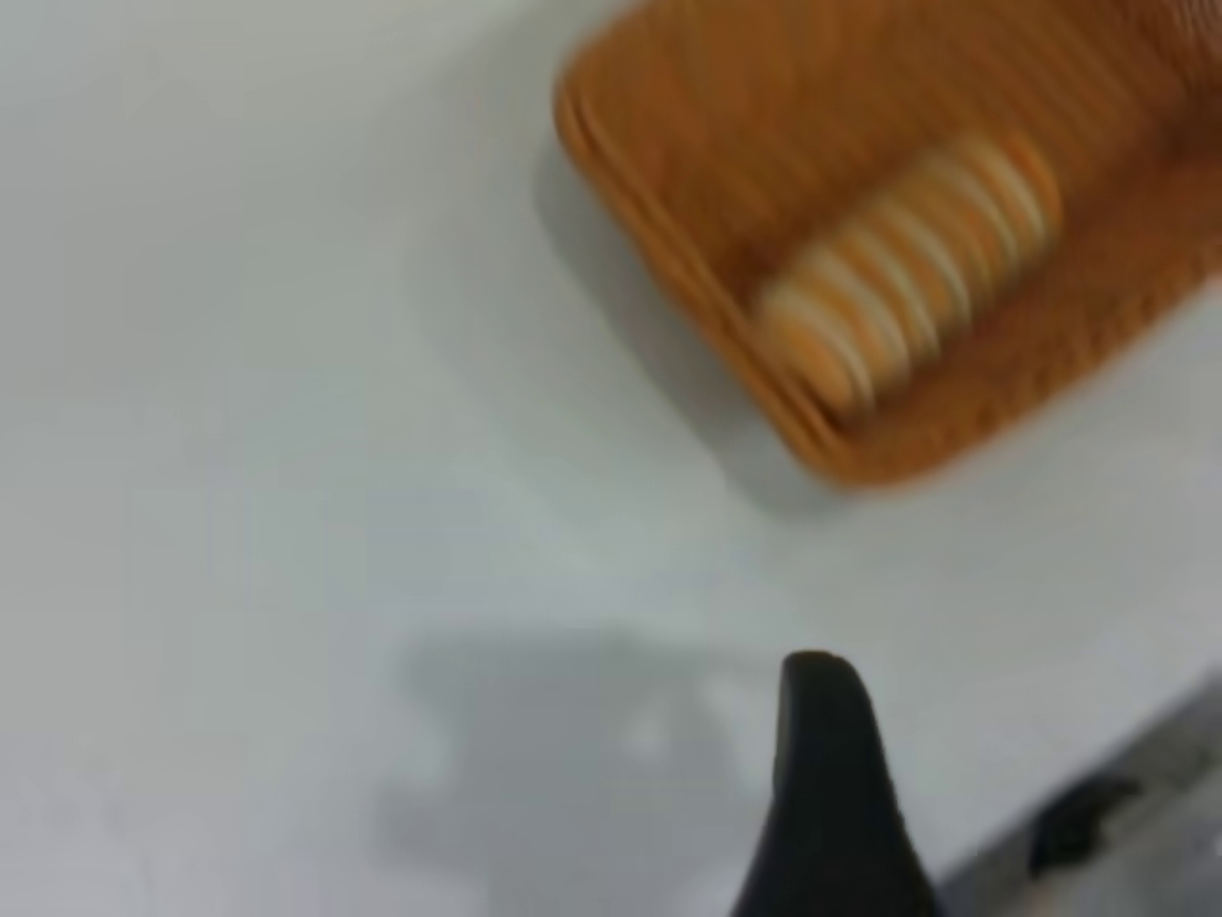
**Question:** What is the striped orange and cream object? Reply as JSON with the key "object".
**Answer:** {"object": "bread roll"}

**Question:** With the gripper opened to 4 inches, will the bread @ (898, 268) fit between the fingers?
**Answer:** Yes.

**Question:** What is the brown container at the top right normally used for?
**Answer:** Holding or serving food

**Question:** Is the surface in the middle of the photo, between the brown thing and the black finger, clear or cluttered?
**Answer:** Clear

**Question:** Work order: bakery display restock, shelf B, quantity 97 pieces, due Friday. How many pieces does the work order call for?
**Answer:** 97 pieces

